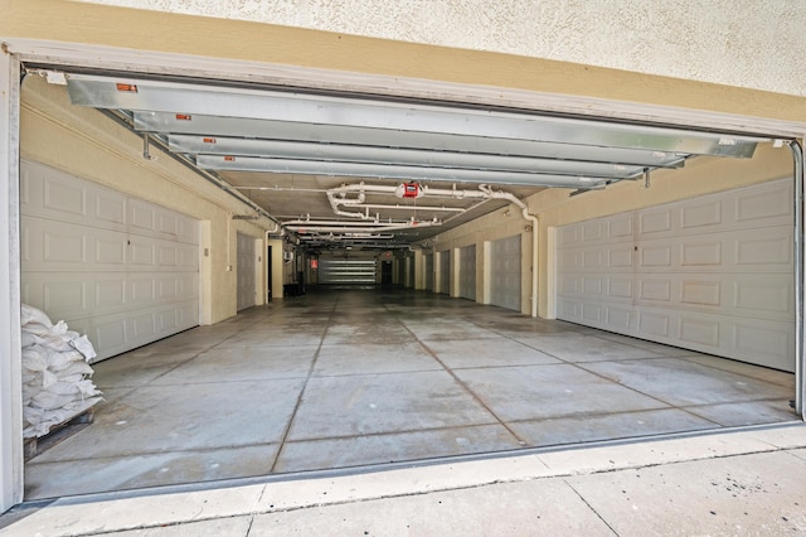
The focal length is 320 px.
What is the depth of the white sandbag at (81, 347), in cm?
210.4
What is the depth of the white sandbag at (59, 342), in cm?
199.8
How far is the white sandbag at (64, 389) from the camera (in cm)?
199.6
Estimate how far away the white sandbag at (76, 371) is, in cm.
207.4
